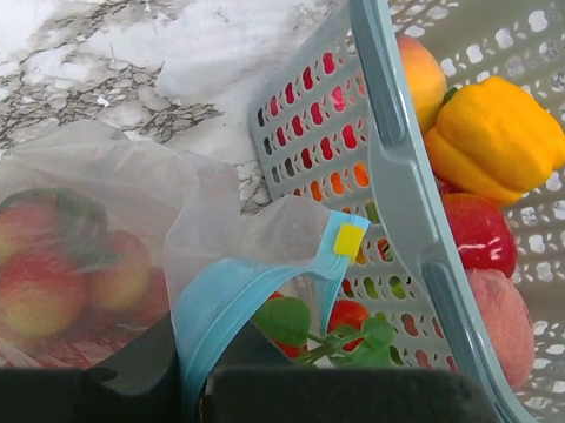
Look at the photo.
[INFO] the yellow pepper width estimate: 8.1cm
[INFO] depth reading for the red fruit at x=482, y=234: 28.9cm
